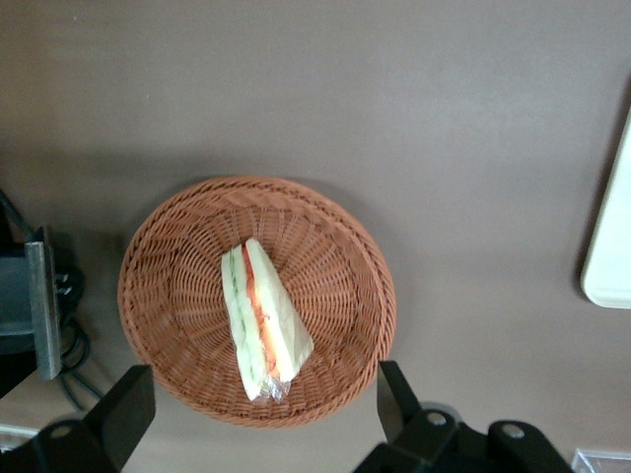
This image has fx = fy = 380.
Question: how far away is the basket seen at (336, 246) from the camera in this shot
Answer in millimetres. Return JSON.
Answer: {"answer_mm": 417}

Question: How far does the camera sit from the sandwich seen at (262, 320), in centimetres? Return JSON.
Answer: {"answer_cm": 35.6}

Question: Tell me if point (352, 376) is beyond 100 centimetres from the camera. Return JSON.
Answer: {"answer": false}

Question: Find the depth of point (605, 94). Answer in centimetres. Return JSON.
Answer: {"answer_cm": 37.1}

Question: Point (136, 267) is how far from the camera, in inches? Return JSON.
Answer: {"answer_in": 15.4}

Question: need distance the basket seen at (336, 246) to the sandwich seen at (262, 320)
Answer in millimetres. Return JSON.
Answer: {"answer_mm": 116}

